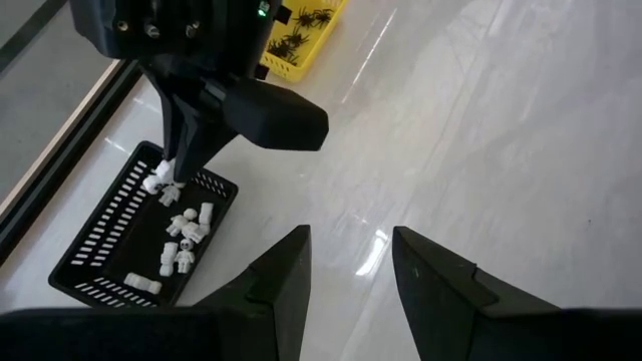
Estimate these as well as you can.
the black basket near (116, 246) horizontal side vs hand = Left.
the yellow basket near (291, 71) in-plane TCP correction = Left: 5 cm and up: 5 cm.
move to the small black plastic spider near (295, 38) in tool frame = Left: 5 cm, up: 9 cm and forward: 37 cm.
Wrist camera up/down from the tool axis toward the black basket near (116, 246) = Down.
